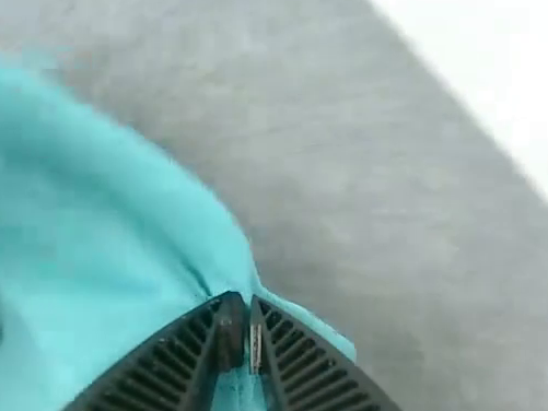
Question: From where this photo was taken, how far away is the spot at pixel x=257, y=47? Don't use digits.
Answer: Three hundred fifty-nine millimetres.

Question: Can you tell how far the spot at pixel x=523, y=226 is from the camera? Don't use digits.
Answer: Three hundred sixty-five millimetres.

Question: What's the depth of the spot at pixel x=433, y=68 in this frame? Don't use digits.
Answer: Three hundred eighty-three millimetres.

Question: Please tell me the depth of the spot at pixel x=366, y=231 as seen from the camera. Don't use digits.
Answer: Three hundred forty millimetres.

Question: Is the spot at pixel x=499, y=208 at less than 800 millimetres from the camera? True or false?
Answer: True.

